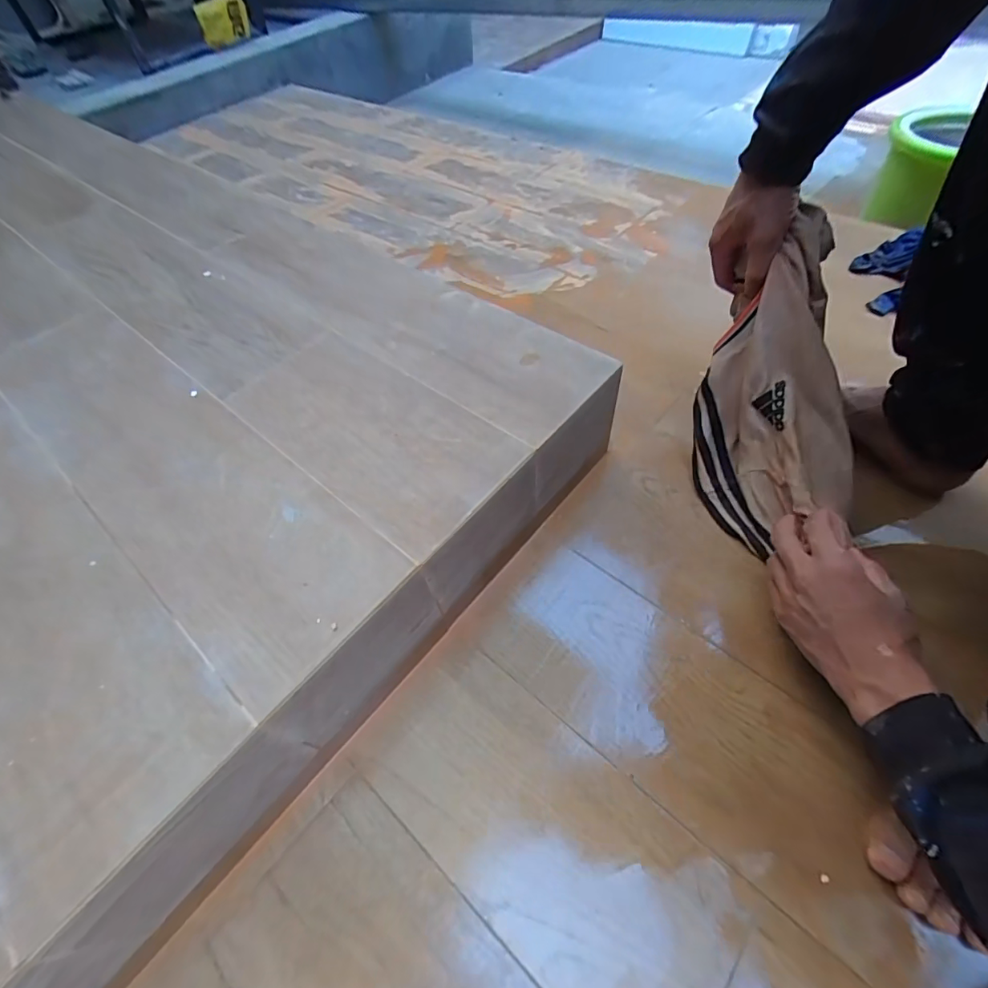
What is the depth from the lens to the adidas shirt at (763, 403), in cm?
47.9
